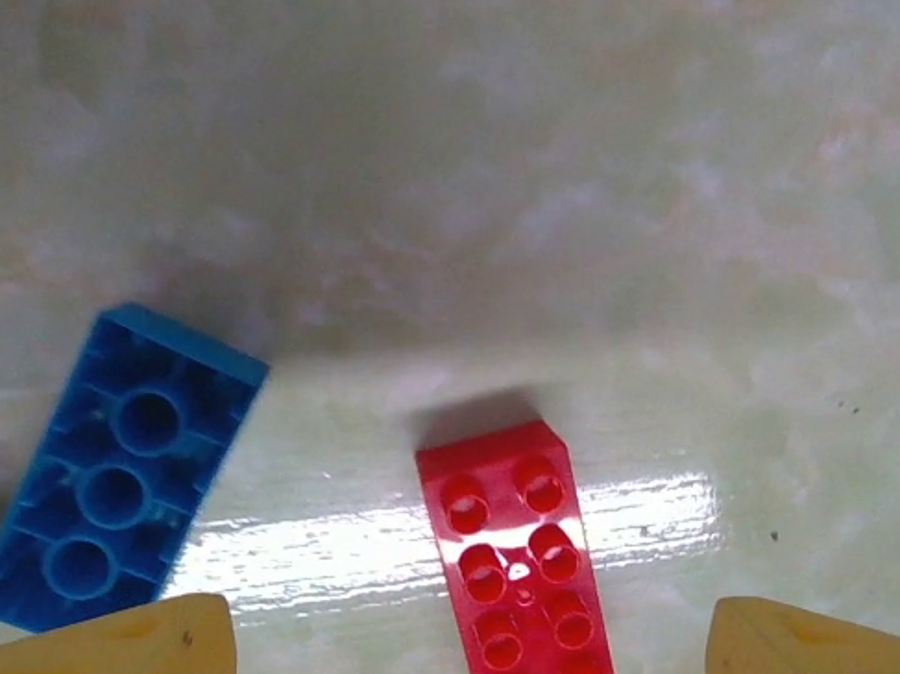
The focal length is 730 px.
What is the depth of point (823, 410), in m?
0.18
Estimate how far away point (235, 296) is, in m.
0.16
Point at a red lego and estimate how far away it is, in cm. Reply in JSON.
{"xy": [518, 577], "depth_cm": 15.8}
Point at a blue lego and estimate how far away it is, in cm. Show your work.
Location: (117, 469)
Edges: (37, 449), (193, 520)
Apparent span = sqrt((193 - 37)^2 + (520 - 449)^2) = 171 px
Physical span: about 3.1 cm
Distance = focal length * physical span / apparent span = 730 * 3.1 / 171 = 13.2 cm
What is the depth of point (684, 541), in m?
0.18
